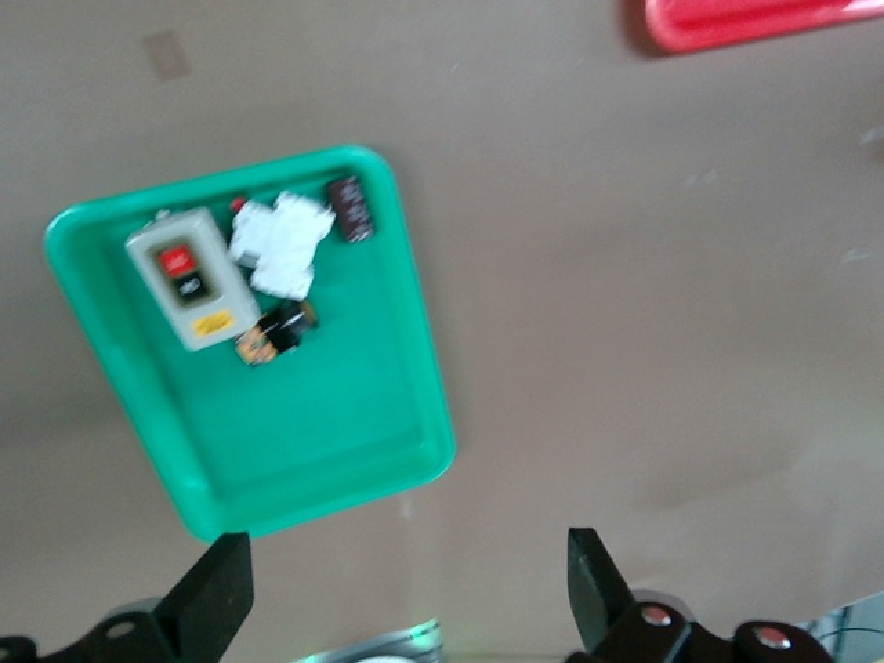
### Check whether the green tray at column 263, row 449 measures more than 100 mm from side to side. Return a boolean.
true

